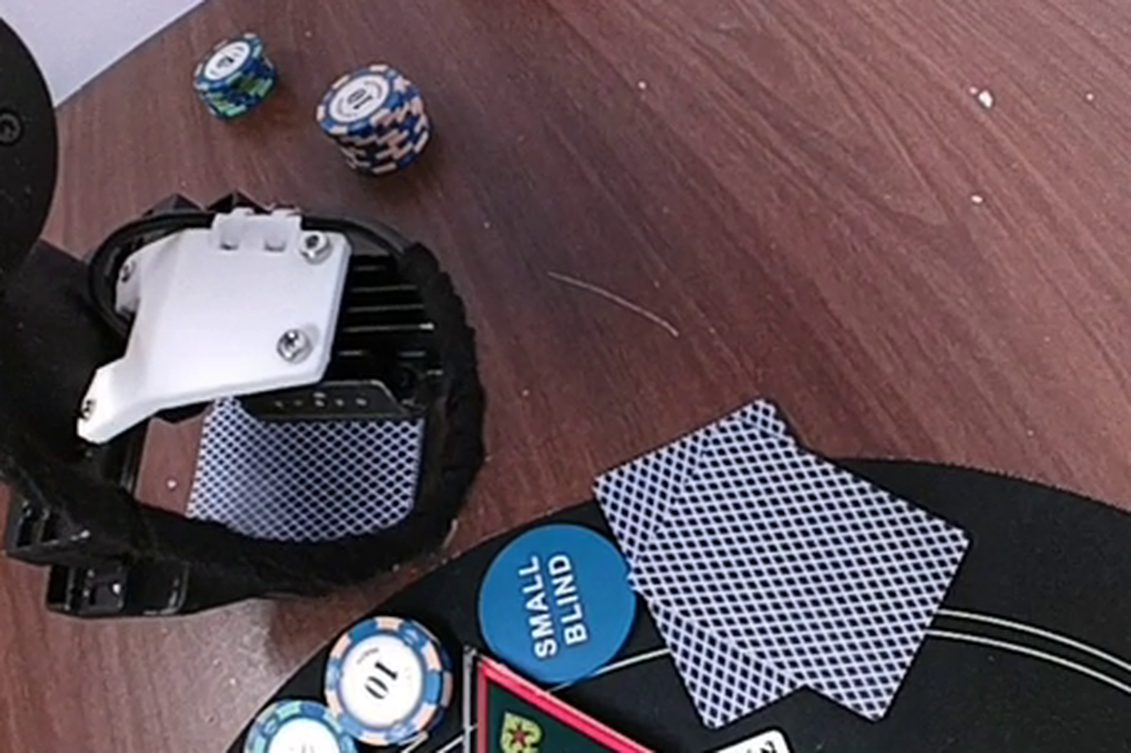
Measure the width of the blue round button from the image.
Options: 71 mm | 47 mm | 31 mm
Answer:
47 mm
